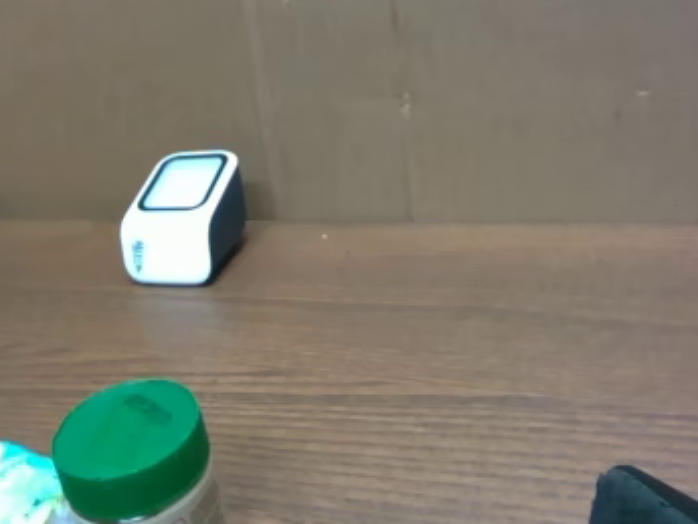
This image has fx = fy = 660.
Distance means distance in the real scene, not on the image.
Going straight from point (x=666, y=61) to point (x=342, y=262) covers 30.1 centimeters.
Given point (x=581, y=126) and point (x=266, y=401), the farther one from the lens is point (x=581, y=126).
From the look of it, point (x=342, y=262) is 59.1 centimeters from the camera.
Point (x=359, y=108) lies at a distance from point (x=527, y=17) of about 16.4 centimeters.
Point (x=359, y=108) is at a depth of 62.3 centimeters.
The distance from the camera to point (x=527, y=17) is 54.6 centimeters.
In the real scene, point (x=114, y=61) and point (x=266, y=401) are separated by 44.7 centimeters, point to point.
